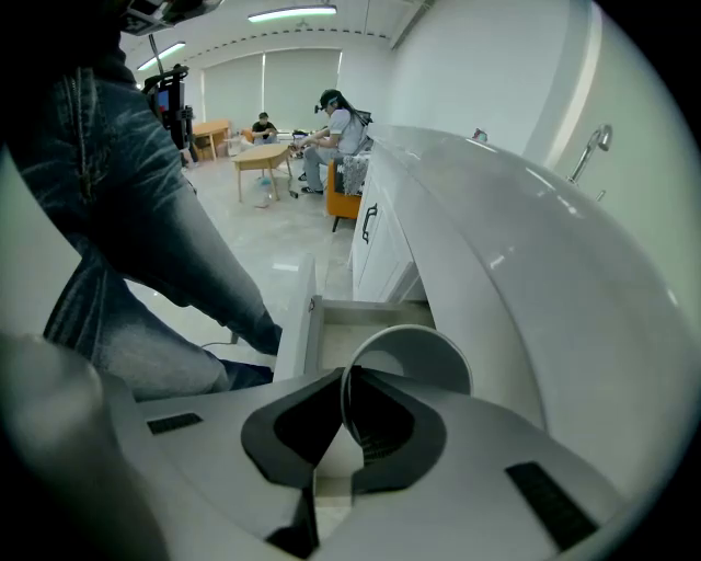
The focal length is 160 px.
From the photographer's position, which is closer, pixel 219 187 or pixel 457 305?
pixel 457 305

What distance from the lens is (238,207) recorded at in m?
1.39

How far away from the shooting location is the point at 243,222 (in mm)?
1251

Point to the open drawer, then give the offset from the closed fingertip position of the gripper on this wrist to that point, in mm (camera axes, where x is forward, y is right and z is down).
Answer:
[328, 319], offset (171, -32, 4)

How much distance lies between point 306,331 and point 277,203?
1710mm

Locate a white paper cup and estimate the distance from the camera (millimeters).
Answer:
(422, 356), 116 millimeters

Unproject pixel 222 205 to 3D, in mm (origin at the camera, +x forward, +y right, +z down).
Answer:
(1401, -1369, -870)

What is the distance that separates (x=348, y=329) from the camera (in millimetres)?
292

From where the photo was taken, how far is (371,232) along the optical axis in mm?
491

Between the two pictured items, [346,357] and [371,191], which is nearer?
[346,357]

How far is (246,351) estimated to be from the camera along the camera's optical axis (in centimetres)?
67.5

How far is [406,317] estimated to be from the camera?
267 mm

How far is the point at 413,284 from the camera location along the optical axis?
0.25 m

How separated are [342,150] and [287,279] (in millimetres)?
1265

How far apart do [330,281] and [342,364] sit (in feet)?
2.50

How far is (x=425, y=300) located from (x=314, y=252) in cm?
96.5

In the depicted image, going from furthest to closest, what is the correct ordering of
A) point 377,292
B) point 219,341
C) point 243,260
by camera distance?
point 243,260, point 219,341, point 377,292

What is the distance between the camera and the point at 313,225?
1311 mm

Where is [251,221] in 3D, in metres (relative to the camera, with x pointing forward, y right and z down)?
(1.266, -0.872, -0.568)
